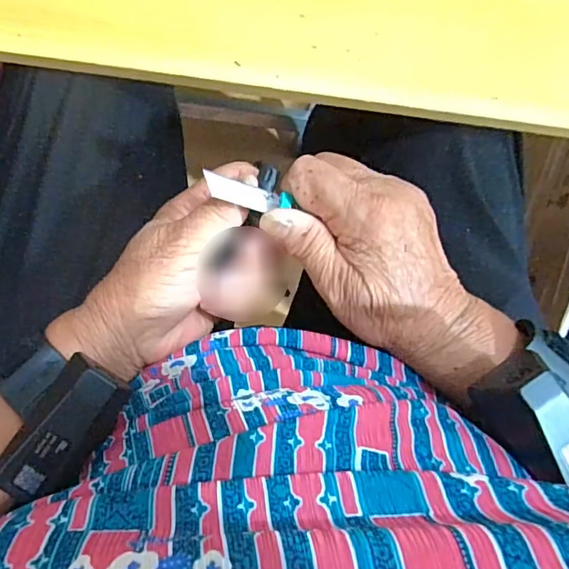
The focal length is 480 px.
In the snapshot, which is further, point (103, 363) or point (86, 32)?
point (86, 32)

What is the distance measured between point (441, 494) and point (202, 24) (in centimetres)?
28.8

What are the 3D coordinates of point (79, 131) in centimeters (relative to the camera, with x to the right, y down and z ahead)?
(-13.0, -9.5, 29.5)

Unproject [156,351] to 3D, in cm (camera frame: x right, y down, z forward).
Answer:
(-7.3, 3.8, 26.3)

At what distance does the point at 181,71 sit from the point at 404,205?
0.159m

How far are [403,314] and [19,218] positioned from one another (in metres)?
0.231

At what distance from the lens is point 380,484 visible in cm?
18.2

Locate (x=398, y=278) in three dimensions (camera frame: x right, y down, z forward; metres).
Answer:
(0.055, -0.001, 0.259)

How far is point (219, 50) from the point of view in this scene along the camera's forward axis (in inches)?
12.17

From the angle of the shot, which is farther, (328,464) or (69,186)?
(69,186)

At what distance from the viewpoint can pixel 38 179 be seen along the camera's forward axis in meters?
0.284

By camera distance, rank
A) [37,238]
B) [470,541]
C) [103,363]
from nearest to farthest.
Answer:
[470,541], [103,363], [37,238]

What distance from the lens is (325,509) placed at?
0.172m

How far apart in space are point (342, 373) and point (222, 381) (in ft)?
0.210

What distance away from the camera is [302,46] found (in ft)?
1.045

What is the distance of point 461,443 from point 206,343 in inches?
5.34

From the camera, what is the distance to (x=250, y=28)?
311 millimetres

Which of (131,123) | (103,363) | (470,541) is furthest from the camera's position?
(131,123)

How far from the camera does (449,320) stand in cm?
27.3

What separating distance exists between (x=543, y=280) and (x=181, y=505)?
55.0 centimetres

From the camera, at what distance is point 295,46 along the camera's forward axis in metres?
0.318

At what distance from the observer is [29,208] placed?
28.0 centimetres
